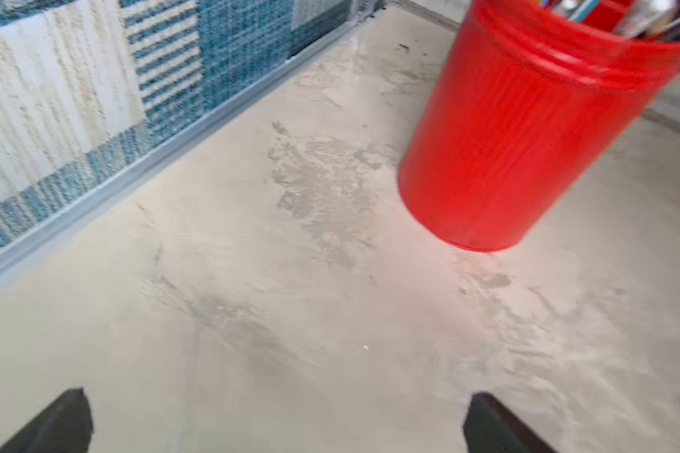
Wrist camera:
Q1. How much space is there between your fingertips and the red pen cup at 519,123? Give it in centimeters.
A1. 18.3 centimetres in a straight line.

